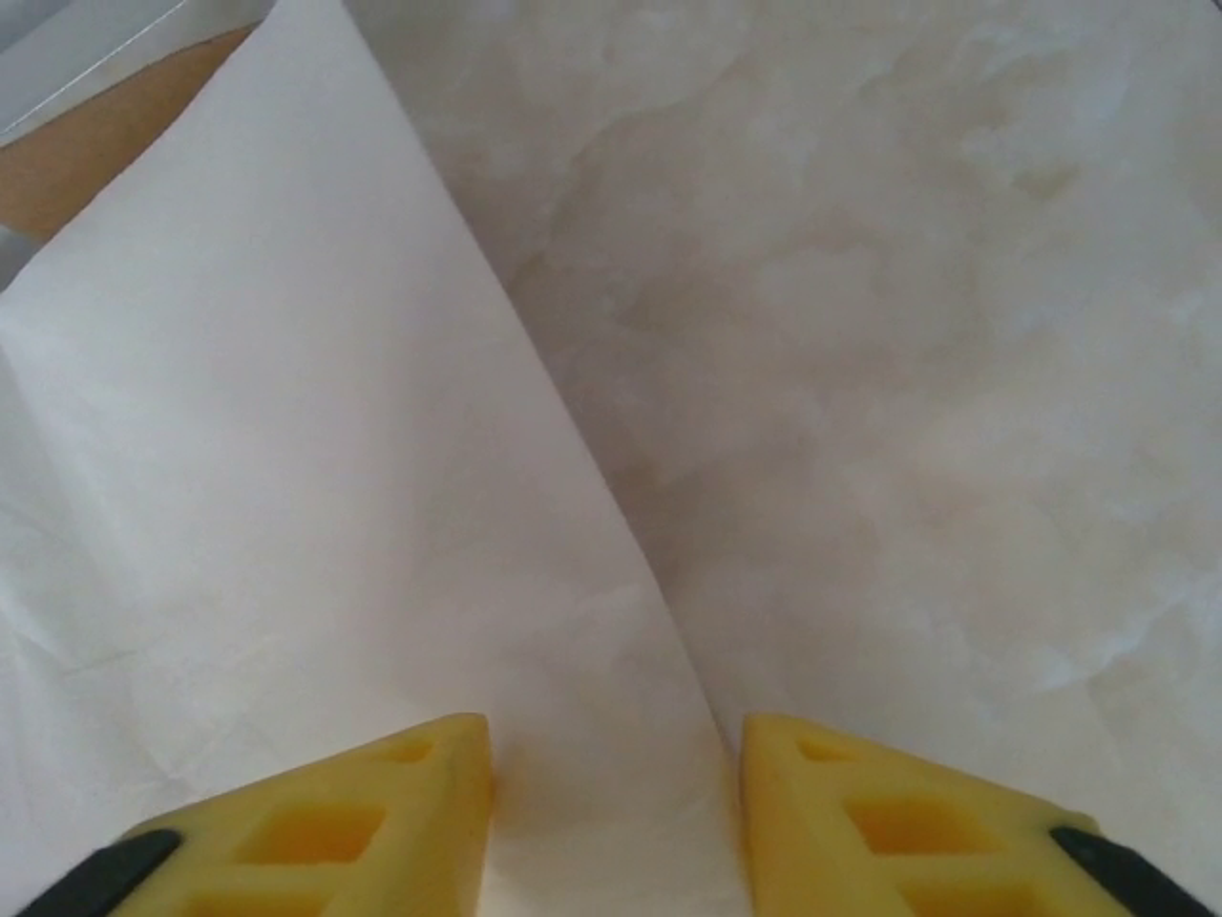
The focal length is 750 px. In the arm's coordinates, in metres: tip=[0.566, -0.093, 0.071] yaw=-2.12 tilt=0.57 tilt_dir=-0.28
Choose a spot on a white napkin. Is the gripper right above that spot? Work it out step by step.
White napkin: pixel (287, 478)
Where the gripper would land: (639, 712)
Error right in the image: about -0.064 m
Error up in the image: about 0.037 m
Image right, in the arm's axes = (cos(yaw), sin(yaw)) = (cos(-2.12), sin(-2.12)) = (-0.522, -0.853)
Image up, in the arm's axes = (-sin(yaw), cos(yaw)) = (0.853, -0.522)
Move = error right * image right + error up * image up = -0.064 * (-0.522, -0.853) + 0.037 * (0.853, -0.522) = (0.065, 0.035) m
New position = tip + move = (0.566, -0.093) + (0.065, 0.035) = (0.631, -0.058) m
Length of the move = sqrt(0.065^2 + 0.035^2) = 0.074 m
Lined up (within 0.02 m)? 0.074 >= 0.02, so no
